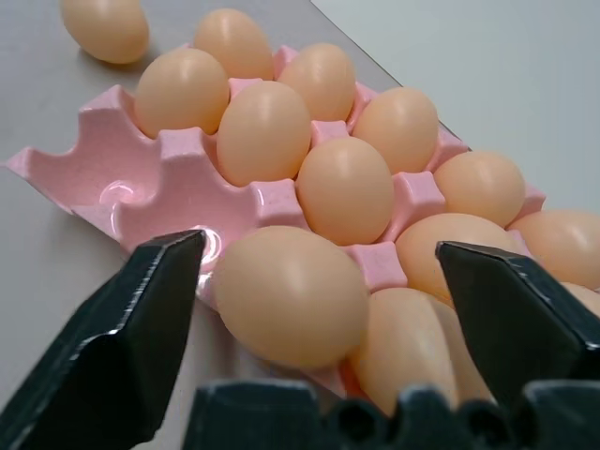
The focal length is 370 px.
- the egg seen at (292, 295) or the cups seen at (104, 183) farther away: the cups
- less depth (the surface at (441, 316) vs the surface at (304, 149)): the surface at (441, 316)
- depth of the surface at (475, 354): 0.085 meters
